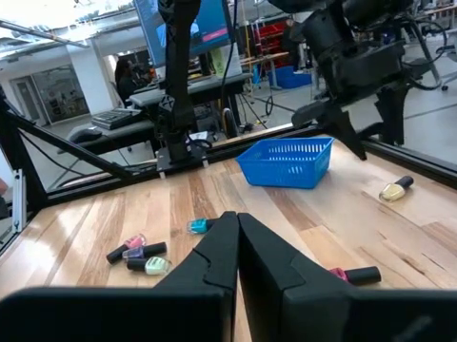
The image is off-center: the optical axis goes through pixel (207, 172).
[request] Estimate the offset from the camera to the bottle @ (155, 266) in millimeters, expressed along x right, y up, z backward.
[reply] (-69, -123, -399)
